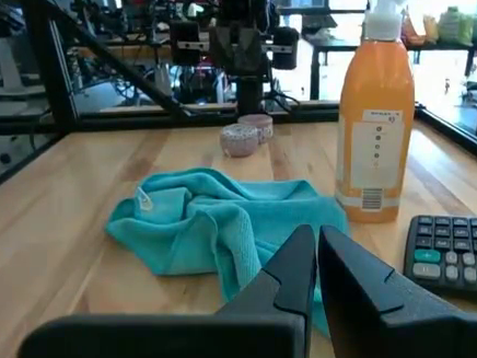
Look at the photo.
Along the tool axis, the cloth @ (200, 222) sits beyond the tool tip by 207 mm.
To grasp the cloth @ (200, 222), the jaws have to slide left.
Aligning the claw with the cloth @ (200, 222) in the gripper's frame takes 96 mm left and 98 mm down.
